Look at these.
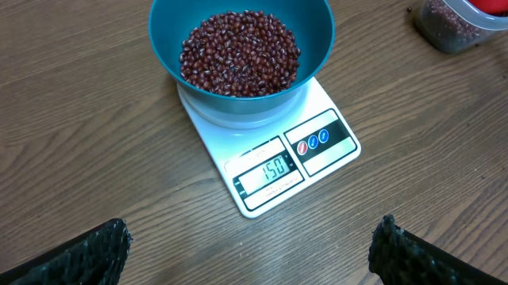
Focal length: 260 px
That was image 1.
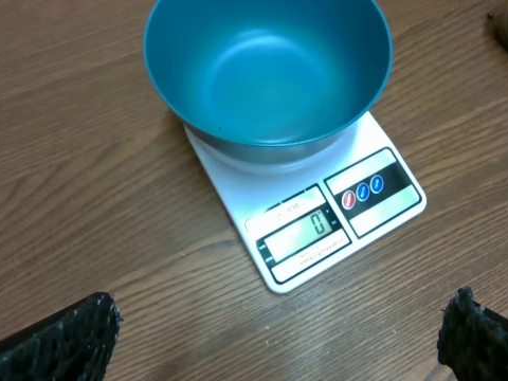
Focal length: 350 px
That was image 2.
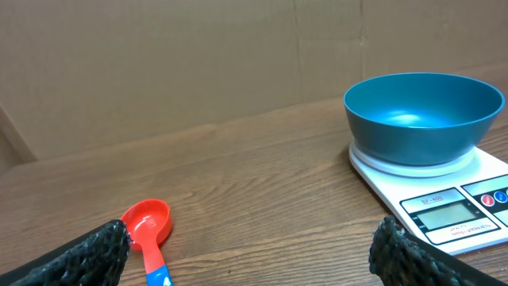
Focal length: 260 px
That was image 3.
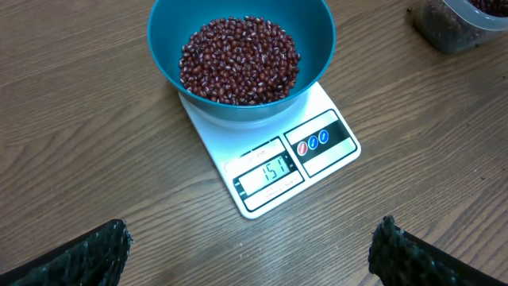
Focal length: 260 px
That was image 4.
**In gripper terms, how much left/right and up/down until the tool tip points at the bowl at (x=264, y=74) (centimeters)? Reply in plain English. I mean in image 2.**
That's 1.8 centimetres to the left and 3.3 centimetres up.

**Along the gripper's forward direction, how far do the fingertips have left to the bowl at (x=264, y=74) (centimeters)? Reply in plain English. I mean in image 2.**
23.6 centimetres in the pointing direction.

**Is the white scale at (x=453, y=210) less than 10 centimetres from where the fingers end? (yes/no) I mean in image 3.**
No

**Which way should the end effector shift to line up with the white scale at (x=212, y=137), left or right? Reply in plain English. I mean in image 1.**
Left, that's it.

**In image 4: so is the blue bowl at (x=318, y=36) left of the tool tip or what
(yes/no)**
No

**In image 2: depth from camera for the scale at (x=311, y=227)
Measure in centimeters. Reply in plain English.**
Roughly 27.1 centimetres from the viewpoint.

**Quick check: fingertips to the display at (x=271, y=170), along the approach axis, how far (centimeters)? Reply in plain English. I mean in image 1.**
Roughly 15.9 centimetres.

